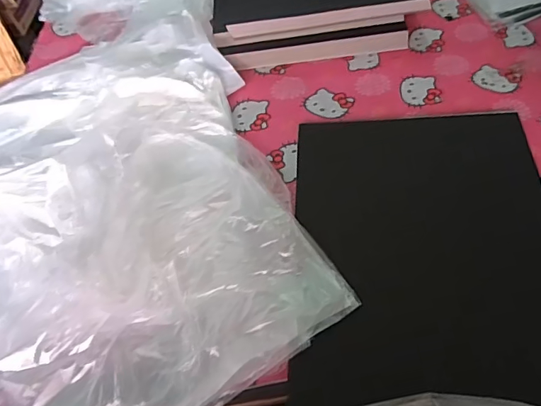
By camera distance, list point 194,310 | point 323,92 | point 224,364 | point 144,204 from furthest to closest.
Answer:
point 323,92 > point 144,204 > point 194,310 > point 224,364

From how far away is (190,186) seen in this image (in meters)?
0.77

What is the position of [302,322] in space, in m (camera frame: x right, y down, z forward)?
(0.044, 0.148, 0.578)

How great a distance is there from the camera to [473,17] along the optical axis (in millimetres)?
922

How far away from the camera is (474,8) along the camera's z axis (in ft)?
3.05

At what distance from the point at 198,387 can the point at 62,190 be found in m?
0.33

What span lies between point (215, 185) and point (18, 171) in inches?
12.77

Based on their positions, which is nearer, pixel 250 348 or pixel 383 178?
pixel 250 348

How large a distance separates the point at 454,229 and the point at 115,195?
0.52m

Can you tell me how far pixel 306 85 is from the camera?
0.89 meters

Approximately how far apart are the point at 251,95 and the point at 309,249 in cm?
38.4

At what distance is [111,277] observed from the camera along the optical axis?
0.62 meters

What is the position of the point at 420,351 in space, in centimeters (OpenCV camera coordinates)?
(21.3, 20.8, 62.5)

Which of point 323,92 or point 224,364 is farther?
point 323,92

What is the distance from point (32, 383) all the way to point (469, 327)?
1.861 feet

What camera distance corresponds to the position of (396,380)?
24.08 inches

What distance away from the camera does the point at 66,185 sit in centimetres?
67.6

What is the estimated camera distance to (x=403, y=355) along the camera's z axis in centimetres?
62.6

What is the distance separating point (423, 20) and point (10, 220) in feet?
2.78

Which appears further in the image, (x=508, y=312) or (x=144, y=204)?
(x=144, y=204)

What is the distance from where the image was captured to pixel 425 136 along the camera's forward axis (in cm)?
76.0

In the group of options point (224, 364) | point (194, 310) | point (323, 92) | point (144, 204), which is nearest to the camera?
point (224, 364)

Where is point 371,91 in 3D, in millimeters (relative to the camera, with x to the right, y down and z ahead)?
(195, -212, 846)
